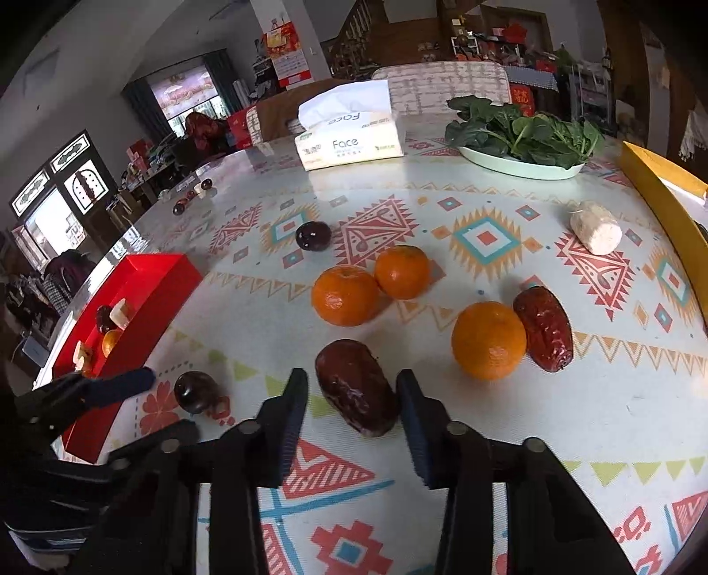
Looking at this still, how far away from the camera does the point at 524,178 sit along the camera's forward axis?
21.9 centimetres

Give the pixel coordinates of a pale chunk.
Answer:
(595, 226)

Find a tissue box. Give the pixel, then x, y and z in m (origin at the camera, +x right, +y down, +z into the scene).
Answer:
(350, 132), at (0.001, -0.219, 0.294)

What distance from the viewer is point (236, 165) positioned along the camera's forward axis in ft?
1.909

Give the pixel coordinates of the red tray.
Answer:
[137, 304]

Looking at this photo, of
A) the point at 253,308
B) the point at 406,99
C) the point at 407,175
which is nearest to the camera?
the point at 253,308

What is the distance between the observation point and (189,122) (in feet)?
8.140

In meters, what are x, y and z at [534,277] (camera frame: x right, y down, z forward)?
(0.119, -0.018, 0.145)

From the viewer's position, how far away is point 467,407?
11.3cm

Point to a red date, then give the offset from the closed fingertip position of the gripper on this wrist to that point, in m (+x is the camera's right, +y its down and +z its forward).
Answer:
(356, 387), offset (0.002, -0.003, -0.022)

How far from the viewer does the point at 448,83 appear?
544mm

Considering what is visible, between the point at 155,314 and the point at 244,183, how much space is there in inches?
12.57

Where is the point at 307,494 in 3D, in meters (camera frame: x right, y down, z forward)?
(-0.020, 0.090, 0.105)

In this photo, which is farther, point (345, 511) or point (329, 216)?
point (329, 216)

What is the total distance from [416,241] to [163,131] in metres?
6.102

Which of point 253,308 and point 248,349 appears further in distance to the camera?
point 253,308

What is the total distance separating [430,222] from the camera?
0.678 ft

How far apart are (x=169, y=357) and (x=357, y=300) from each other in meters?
0.173

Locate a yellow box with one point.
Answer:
(664, 194)

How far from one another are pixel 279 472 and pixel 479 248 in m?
0.180

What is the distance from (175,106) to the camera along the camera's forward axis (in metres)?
3.617

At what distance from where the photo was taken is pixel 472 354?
105 millimetres
